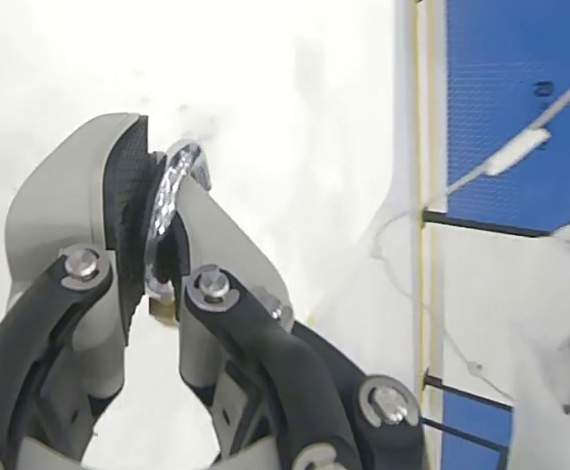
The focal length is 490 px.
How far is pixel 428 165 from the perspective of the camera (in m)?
3.53

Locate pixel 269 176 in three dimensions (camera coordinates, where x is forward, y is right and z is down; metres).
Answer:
(0.345, -0.010, -0.040)

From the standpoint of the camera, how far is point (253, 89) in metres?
0.30

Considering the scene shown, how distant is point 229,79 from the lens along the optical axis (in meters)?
0.28

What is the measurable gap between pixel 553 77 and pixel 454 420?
2.97 metres

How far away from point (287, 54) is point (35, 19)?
20.4 cm

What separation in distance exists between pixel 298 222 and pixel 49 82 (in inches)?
10.35

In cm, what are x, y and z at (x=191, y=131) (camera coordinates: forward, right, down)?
(25.4, -4.8, -5.5)

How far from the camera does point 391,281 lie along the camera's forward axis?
3422 mm

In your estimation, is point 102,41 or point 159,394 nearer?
point 102,41

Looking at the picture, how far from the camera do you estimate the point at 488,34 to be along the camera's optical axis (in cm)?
292.7

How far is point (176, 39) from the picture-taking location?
227 mm

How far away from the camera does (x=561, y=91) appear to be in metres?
2.92

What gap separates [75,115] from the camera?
18.1cm

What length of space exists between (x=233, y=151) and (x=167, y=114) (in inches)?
2.72

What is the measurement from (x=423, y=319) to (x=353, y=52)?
4073 mm

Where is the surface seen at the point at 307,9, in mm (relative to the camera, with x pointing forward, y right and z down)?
(346, 19, -161)

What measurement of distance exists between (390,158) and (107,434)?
459mm

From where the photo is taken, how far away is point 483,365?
4.33 meters
